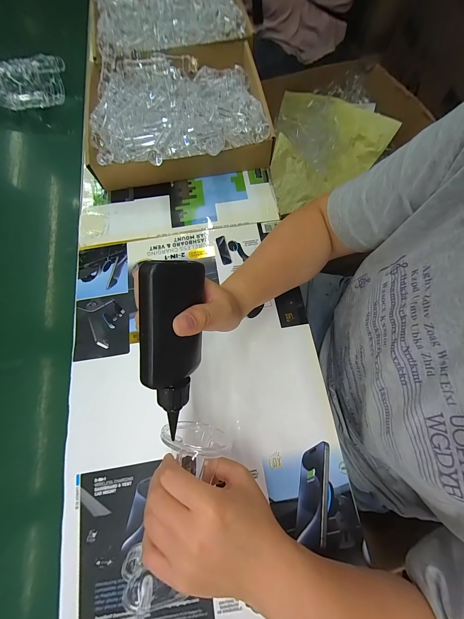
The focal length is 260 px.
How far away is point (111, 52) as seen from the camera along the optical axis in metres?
0.46

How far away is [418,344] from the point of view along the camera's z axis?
240 mm

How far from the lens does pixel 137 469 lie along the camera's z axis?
31.0 centimetres

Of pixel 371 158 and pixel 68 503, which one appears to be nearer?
pixel 68 503

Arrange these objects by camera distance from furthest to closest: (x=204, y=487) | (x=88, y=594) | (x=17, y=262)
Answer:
(x=17, y=262), (x=88, y=594), (x=204, y=487)

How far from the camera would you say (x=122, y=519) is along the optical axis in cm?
29.5

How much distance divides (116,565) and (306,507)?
22.0 centimetres

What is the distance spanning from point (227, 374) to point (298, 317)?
0.13 m

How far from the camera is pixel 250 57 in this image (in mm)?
494

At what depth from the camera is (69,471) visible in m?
0.30

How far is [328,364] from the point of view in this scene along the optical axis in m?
0.44

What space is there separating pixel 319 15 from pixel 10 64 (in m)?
0.74

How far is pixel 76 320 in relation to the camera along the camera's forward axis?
0.38 m

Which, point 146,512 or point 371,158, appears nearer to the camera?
point 146,512

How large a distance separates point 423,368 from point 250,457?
0.21m

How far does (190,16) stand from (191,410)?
740mm

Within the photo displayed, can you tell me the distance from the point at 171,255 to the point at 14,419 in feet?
2.56

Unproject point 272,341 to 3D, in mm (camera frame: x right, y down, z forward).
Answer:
(57, 44, 359)

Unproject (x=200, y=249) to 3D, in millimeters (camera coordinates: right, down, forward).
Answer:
(-51, -97, 412)

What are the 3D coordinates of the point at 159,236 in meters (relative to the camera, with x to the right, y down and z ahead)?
(-0.119, -0.120, 0.419)

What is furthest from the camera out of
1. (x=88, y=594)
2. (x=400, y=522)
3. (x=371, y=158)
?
(x=371, y=158)

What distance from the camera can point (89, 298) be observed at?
0.39 meters

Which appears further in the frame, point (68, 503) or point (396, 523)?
point (396, 523)
